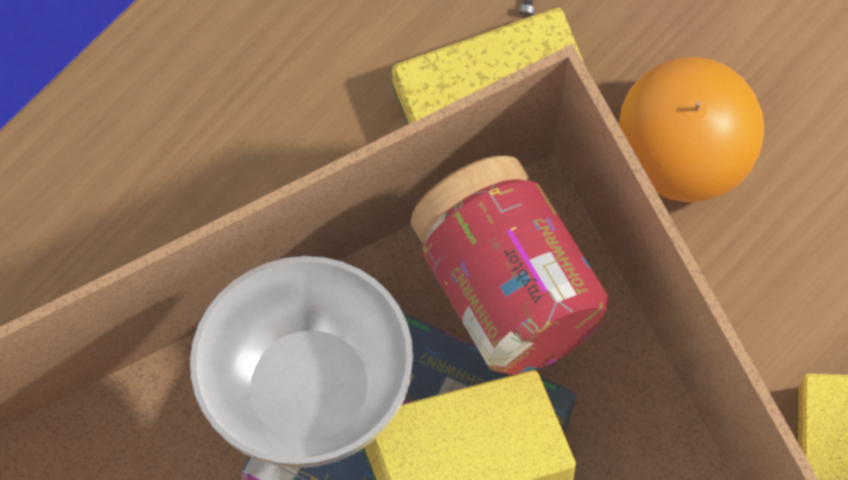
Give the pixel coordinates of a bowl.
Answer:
(301, 361)

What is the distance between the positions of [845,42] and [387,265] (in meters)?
0.290

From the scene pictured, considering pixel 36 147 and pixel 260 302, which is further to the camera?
pixel 36 147

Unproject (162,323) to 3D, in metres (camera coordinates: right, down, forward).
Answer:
(-0.140, 0.045, 1.753)

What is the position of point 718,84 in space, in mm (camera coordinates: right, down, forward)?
(159, -84, 1773)

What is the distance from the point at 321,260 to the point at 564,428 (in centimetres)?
18.1

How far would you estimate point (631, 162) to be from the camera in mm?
1656

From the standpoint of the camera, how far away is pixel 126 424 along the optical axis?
1.788m

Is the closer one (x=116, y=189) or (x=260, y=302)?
(x=260, y=302)

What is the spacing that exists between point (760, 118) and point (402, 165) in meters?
0.214

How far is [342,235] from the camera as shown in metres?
1.770

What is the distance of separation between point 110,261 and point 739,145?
353mm

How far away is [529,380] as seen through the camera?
1.687m

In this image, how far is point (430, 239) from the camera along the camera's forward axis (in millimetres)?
1681

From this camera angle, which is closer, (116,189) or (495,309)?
(495,309)

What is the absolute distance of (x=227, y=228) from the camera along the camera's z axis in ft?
5.413

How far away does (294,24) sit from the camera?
1854mm

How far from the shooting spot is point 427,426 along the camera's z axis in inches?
65.70
